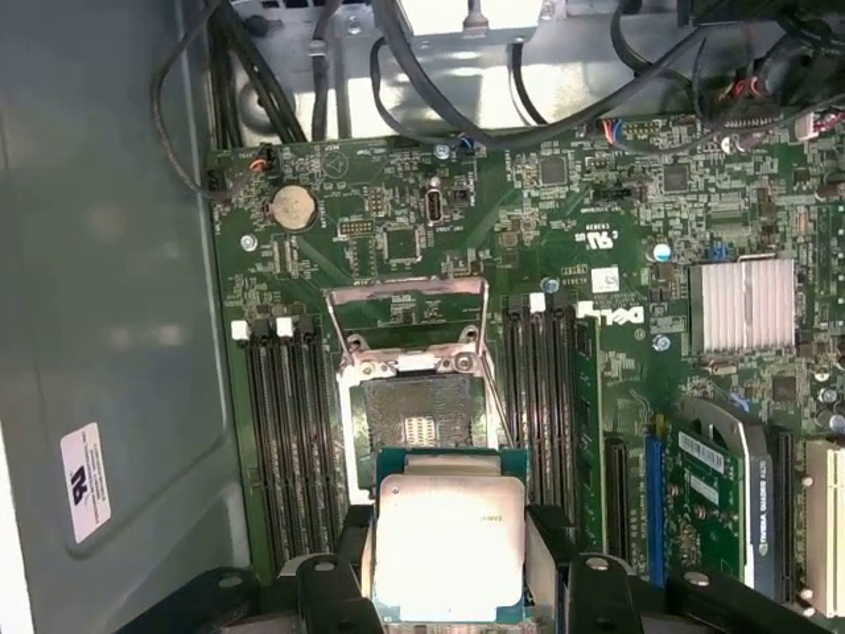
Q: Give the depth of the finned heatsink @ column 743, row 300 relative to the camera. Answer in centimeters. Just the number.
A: 24.8
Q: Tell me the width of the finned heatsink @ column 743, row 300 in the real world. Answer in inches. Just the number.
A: 1.9
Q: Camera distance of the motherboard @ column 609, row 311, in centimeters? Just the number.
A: 25.7
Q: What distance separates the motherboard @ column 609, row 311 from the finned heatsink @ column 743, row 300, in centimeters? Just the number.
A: 6.3
